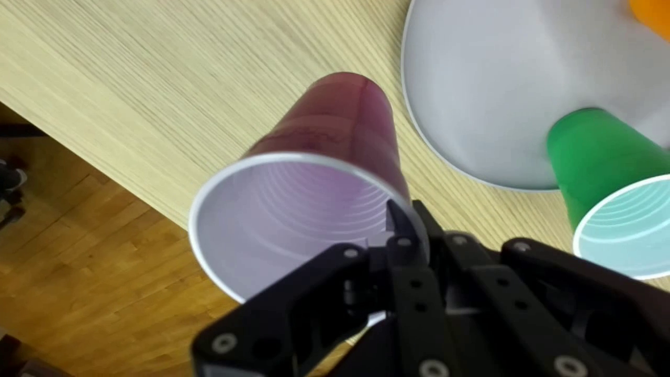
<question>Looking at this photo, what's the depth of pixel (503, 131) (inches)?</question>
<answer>13.3</answer>
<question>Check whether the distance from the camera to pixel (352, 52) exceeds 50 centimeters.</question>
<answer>No</answer>
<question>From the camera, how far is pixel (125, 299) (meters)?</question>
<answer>1.861</answer>
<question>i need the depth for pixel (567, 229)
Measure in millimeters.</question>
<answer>406</answer>
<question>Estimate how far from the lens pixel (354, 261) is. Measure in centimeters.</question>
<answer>11.5</answer>
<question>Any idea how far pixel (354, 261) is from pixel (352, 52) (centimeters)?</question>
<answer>23.6</answer>
